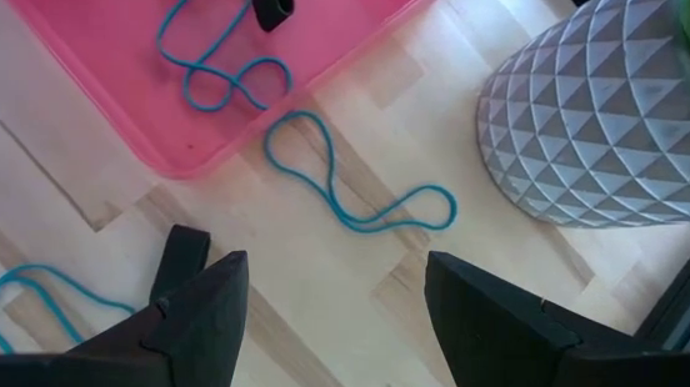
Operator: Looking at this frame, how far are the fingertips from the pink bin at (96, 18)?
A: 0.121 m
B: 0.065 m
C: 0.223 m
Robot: C
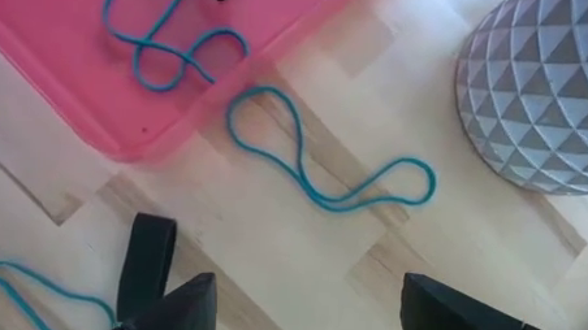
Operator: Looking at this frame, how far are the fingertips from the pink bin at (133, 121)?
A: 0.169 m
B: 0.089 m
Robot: A
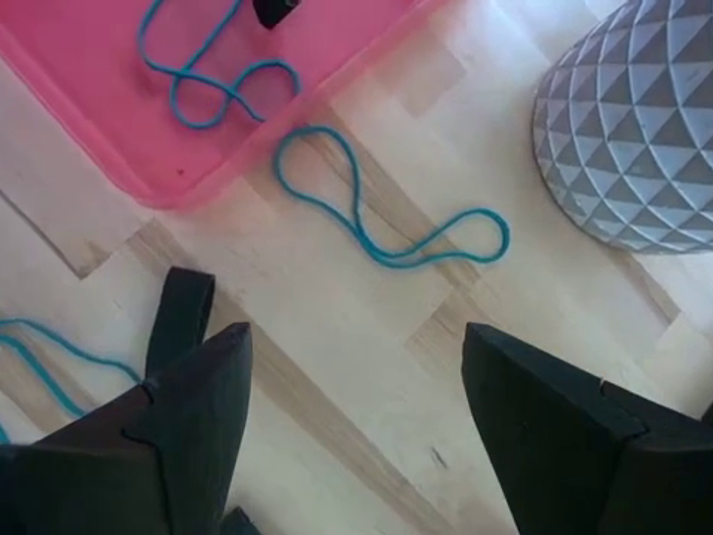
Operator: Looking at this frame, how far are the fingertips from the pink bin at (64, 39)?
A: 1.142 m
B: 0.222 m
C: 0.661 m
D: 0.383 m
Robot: B
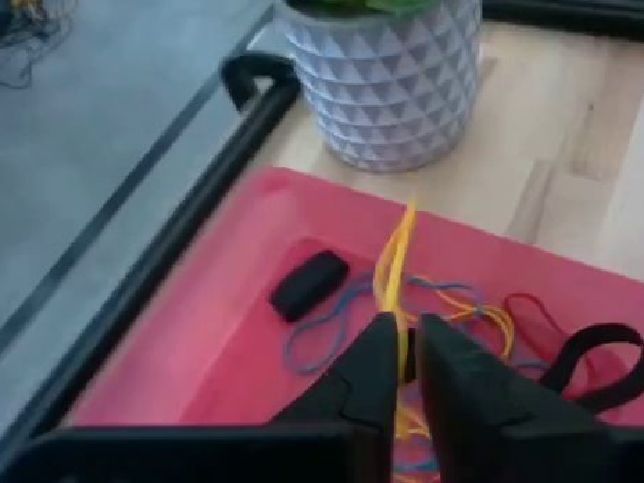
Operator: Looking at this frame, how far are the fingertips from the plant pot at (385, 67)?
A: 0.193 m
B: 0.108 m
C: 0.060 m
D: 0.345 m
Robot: A
